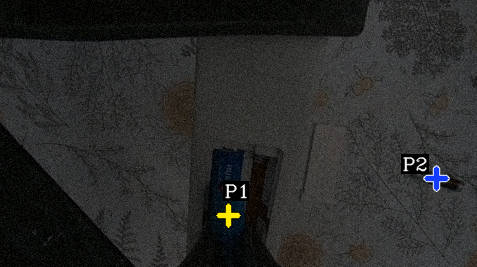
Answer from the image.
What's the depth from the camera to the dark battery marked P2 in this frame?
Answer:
30.5 cm
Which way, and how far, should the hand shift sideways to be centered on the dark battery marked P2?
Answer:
right 15.9 cm
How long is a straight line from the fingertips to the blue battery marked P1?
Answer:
1.9 cm
